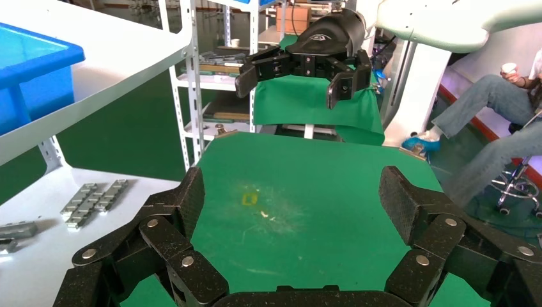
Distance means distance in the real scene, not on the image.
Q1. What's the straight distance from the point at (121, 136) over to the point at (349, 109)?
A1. 1.94m

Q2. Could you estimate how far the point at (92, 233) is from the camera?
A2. 0.67m

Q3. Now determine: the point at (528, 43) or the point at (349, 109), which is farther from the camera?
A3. the point at (528, 43)

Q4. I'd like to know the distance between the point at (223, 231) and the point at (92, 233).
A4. 0.37m

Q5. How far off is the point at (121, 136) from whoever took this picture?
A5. 2.38m

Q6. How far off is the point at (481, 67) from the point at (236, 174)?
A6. 3.16m

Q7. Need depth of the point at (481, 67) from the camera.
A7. 2.76m

